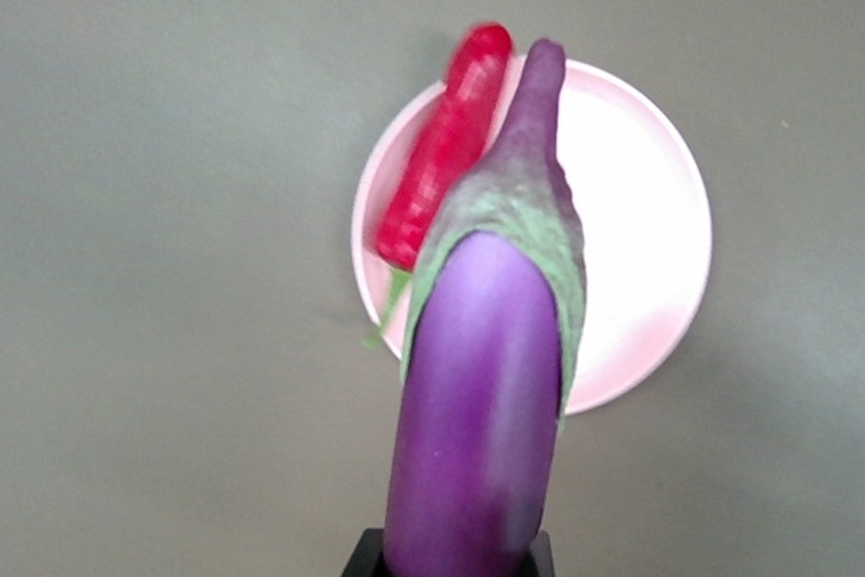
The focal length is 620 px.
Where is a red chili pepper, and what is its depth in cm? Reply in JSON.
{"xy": [450, 144], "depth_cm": 31.6}
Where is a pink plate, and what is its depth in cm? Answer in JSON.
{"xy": [632, 168], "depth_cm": 34.6}
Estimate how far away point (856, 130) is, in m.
0.345
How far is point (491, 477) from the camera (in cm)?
11.5
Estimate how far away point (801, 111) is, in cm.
34.6
